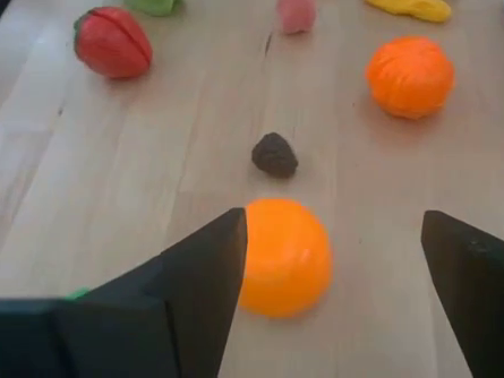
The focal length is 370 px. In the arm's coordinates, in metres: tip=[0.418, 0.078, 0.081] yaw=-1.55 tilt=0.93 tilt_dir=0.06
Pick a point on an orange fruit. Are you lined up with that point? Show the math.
Orange fruit: at (283, 257)
Going straight down, the gripper lands at: (332, 302)
Error right in the image: about -0.020 m
Error up in the image: about 0.007 m
Image right, in the arm's axes = (cos(yaw), sin(yaw)) = (cos(-1.55), sin(-1.55)) = (0.021, -1.000)
Image up, in the arm's axes = (-sin(yaw), cos(yaw)) = (1.000, 0.021)
Move = error right * image right + error up * image up = -0.020 * (0.021, -1.000) + 0.007 * (1.000, 0.021) = (0.007, 0.020) m
Target = tip + move = (0.418, 0.078) + (0.007, 0.020) = (0.425, 0.098) m
Distance to move = sqrt(0.007^2 + 0.020^2) = 0.021 m
Lined up (within 0.02 m)? 0.021 >= 0.02, so no
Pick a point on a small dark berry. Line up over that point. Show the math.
Small dark berry: at (274, 155)
Going straight down, the gripper lands at: (332, 302)
Error right in the image: about -0.029 m
Error up in the image: about 0.076 m
Image right, in the arm's axes = (cos(yaw), sin(yaw)) = (cos(-1.55), sin(-1.55)) = (0.021, -1.000)
Image up, in the arm's axes = (-sin(yaw), cos(yaw)) = (1.000, 0.021)
Move = error right * image right + error up * image up = -0.029 * (0.021, -1.000) + 0.076 * (1.000, 0.021) = (0.075, 0.031) m
Target = tip + move = (0.418, 0.078) + (0.075, 0.031) = (0.493, 0.109) m
Distance to move = sqrt(0.075^2 + 0.031^2) = 0.081 m
Lined up before the move (within 0.02 m)? 0.081 >= 0.02, so no
